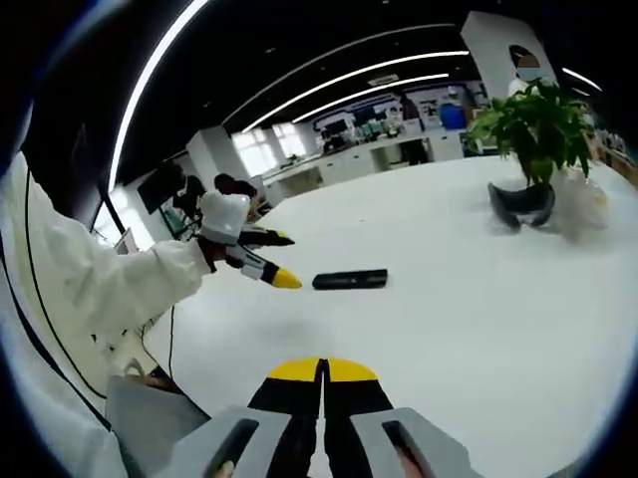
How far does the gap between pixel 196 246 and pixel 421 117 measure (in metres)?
3.259

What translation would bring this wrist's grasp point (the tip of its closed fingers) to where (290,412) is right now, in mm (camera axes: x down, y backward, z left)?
(-1, 69, 22)

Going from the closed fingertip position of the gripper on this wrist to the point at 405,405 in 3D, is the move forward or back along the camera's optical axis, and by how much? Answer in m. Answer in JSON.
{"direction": "forward", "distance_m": 0.050}

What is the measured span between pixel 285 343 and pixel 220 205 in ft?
0.799

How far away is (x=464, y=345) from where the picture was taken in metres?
0.203

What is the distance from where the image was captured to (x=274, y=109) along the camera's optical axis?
145.88 inches

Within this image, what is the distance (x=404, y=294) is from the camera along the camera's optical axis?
322 mm

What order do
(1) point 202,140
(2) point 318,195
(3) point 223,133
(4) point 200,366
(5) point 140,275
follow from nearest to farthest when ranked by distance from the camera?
(5) point 140,275, (4) point 200,366, (2) point 318,195, (1) point 202,140, (3) point 223,133

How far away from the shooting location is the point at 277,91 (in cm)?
305.0

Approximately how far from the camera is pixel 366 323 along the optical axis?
306 mm

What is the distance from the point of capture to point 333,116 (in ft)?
13.902

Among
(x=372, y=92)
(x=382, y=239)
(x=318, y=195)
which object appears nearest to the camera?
(x=382, y=239)

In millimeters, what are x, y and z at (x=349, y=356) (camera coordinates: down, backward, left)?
(139, -270, -40)

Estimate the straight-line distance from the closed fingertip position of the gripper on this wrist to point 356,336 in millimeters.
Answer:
182

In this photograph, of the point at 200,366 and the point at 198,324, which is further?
the point at 198,324

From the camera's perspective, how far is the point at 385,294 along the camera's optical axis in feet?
1.118

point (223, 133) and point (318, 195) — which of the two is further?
point (223, 133)

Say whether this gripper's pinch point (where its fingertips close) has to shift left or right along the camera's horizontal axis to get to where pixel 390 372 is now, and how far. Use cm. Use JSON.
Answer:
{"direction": "right", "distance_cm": 7.5}

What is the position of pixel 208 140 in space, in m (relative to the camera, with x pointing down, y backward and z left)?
(-2.113, -3.006, 2.036)

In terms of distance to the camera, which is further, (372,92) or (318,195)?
(372,92)

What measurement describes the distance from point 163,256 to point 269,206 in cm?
219.4

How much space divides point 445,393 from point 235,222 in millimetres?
351

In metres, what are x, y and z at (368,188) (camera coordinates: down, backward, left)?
(-0.297, -0.866, -0.206)

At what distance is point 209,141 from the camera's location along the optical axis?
3031 mm

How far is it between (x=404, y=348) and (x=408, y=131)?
3092 millimetres

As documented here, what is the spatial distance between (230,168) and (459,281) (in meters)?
4.029

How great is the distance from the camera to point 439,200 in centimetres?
53.3
